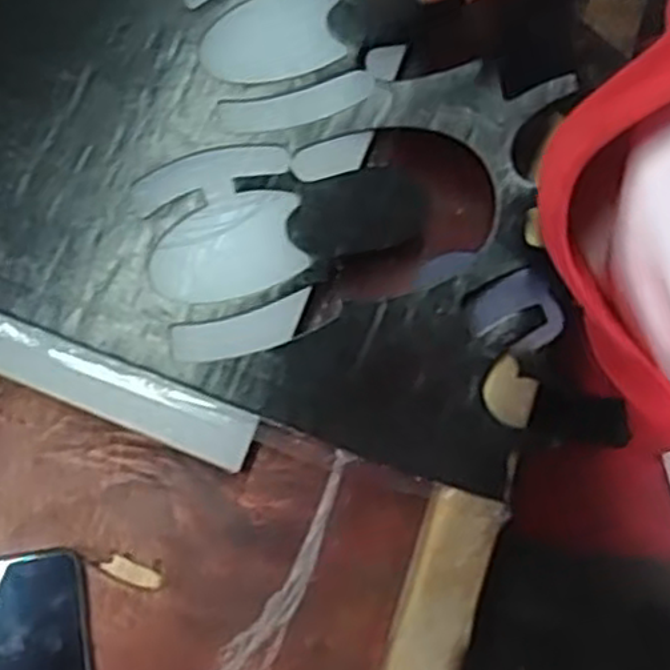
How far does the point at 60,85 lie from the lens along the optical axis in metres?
0.46

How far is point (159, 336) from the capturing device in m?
0.44

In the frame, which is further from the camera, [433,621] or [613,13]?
[613,13]

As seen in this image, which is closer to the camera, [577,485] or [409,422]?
[409,422]

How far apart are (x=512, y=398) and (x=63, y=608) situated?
0.25 meters

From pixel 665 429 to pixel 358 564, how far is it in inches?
7.92

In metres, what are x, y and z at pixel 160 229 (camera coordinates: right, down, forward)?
(-0.092, -0.055, 0.449)

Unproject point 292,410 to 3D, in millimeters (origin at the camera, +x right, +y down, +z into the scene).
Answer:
(-22, 37, 442)

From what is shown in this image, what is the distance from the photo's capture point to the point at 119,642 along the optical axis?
1.426 ft

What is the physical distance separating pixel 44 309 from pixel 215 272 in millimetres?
89

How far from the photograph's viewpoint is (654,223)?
0.30 meters

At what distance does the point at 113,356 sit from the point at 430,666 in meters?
0.21

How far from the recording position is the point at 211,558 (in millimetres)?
452

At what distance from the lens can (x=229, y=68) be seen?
47.6 cm

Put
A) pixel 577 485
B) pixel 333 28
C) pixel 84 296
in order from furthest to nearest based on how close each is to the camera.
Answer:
pixel 577 485 → pixel 333 28 → pixel 84 296

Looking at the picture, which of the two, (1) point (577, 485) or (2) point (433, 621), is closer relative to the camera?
(2) point (433, 621)

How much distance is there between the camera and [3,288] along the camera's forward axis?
1.409 feet

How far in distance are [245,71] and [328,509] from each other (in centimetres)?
24.0

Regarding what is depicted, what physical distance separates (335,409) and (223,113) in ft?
0.56

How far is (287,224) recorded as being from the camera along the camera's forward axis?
45.8 cm

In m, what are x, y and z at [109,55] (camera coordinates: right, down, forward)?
(-0.124, -0.155, 0.465)

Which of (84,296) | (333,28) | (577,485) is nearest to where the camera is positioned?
(84,296)

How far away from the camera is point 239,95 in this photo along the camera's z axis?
18.66 inches
